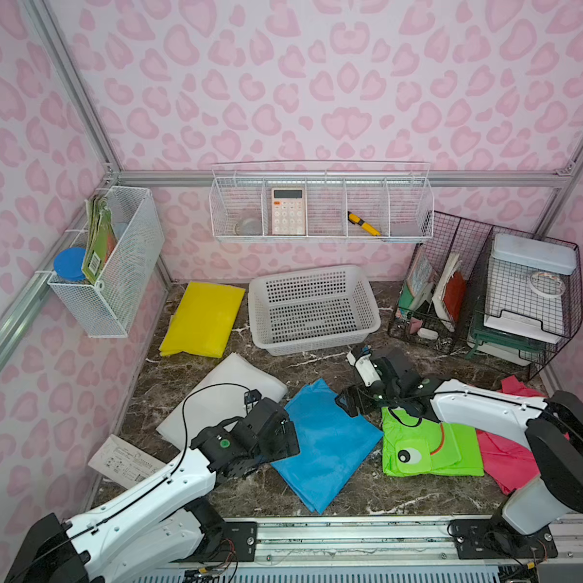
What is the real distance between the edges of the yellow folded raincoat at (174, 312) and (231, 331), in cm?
20.8
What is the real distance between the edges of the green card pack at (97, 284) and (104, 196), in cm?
17.8
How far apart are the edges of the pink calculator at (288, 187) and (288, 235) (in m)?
0.129
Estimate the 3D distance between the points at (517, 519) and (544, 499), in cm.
11.3
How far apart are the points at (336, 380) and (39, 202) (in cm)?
77.7
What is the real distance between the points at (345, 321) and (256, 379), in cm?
32.5
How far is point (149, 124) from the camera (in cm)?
88.4
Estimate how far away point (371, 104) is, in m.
0.863
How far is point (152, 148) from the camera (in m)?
0.926
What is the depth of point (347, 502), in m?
0.799
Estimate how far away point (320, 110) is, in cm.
86.6
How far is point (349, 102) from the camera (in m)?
0.857
